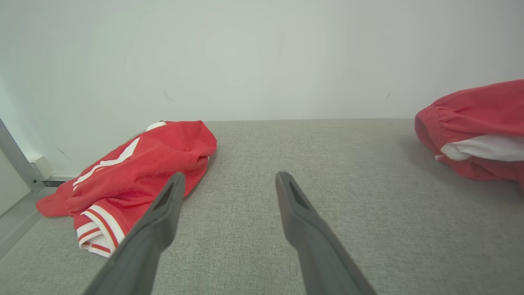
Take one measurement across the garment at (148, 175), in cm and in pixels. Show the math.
Actual size: about 19.9 cm
Opposite edges: (75, 228), (210, 132)
Size in pixels = sqrt((210 - 75)^2 + (228 - 132)^2) = 166 px
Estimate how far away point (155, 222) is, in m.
0.08
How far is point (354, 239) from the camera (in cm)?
20.6
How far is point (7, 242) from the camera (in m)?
0.72
